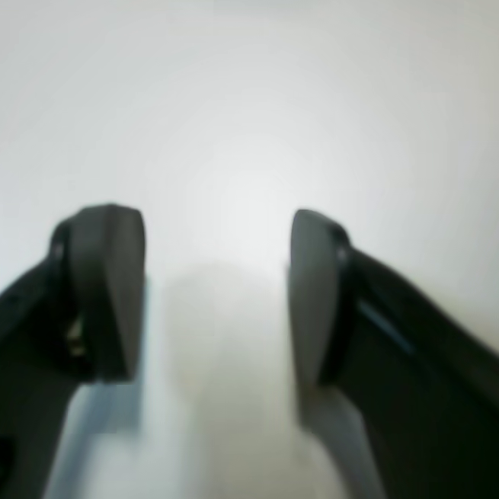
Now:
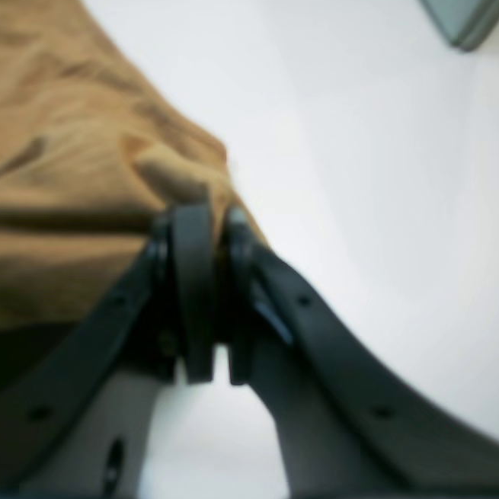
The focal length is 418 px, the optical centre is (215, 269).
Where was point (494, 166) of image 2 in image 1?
out of view
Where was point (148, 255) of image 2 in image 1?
on the gripper
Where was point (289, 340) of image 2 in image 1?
on the gripper
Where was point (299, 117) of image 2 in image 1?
out of view
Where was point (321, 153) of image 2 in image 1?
out of view
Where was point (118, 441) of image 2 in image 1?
on the gripper
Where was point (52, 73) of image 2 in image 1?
out of view
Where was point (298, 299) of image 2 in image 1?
on the gripper
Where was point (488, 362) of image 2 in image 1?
[441, 61]
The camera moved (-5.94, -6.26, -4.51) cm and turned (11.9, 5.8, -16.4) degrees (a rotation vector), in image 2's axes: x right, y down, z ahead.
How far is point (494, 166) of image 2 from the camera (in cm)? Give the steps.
Same point in image 1: out of view, so can't triangulate
Estimated depth: about 27.8 cm
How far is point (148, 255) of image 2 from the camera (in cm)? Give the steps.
Same point in image 1: it moves with the camera, so can't triangulate
Estimated depth: about 9.9 cm
